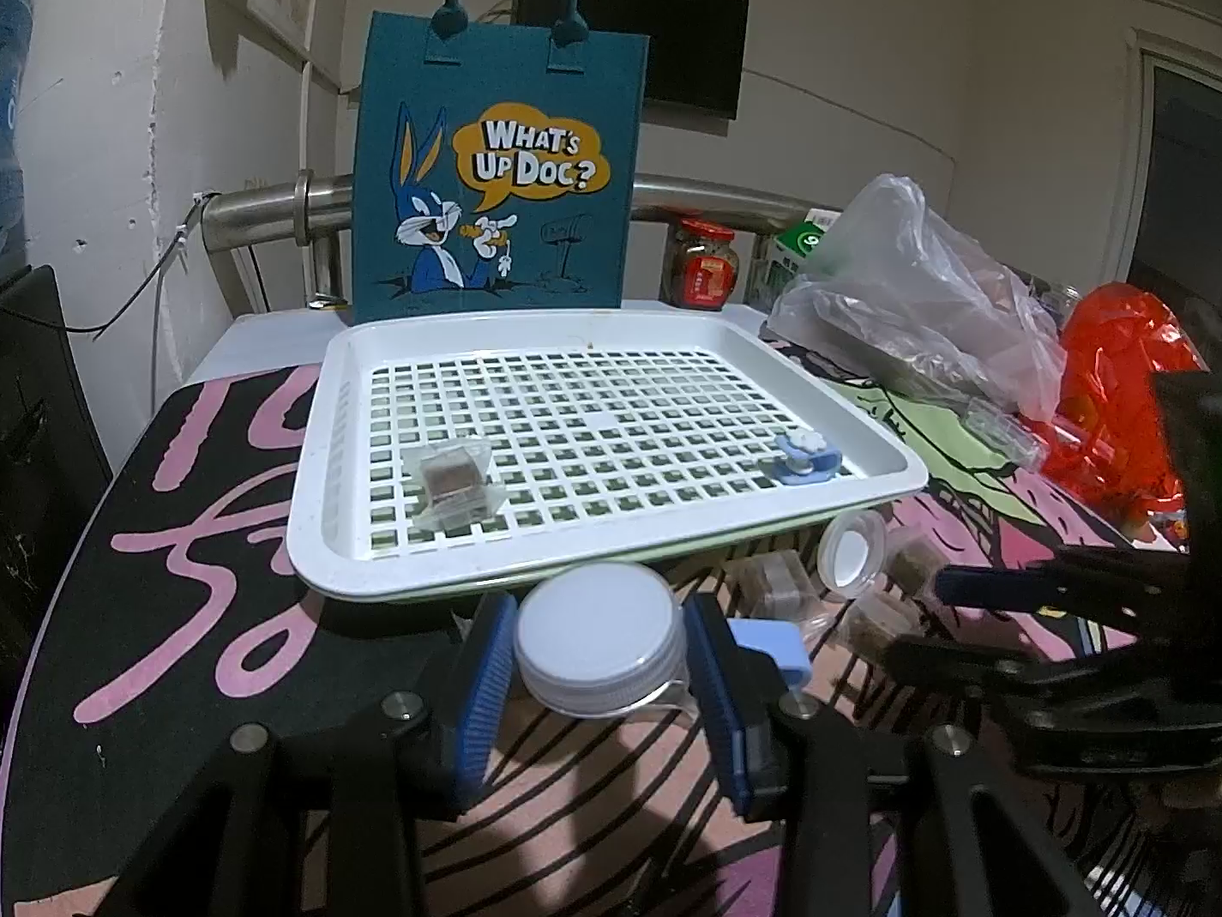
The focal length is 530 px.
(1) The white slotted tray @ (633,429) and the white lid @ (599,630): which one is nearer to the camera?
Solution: the white lid
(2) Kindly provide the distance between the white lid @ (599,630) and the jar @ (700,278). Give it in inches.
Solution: 20.7 inches
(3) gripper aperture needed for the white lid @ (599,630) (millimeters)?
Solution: 36 millimeters
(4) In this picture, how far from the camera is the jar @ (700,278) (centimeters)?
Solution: 55.8 centimeters
